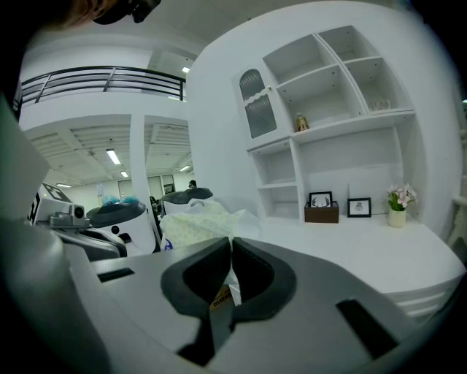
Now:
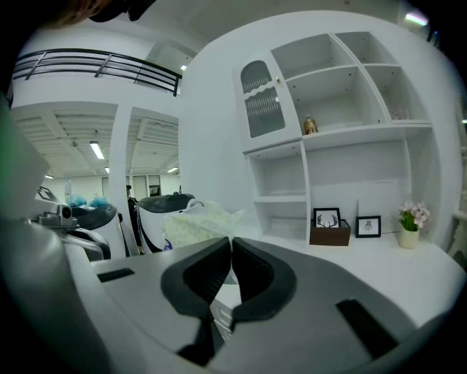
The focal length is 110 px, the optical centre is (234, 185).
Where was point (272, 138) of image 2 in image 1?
[268, 137]
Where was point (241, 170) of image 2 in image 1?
[247, 164]
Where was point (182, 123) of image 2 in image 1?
[191, 125]
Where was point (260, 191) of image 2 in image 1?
[263, 180]
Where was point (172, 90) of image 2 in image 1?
[178, 95]
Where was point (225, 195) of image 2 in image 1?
[235, 186]
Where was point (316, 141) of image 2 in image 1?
[306, 136]
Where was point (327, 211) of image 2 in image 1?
[321, 194]
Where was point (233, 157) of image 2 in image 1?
[240, 153]
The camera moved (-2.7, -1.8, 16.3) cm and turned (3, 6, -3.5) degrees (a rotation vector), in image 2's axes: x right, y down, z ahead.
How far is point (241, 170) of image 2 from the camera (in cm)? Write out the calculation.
Match in image 1: (247, 164)
Lens distortion: small
With the camera's turn undone = (247, 164) rotated by (-3, -6, 3.5) degrees = (236, 171)
Parallax in x = 236 - 241 = -5 px, too small to triangulate
Depth by eye ≈ 90.3 cm
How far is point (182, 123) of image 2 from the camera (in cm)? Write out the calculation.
Match in image 1: (191, 125)
Lens distortion: too large to triangulate
Depth by eye ≈ 153.2 cm
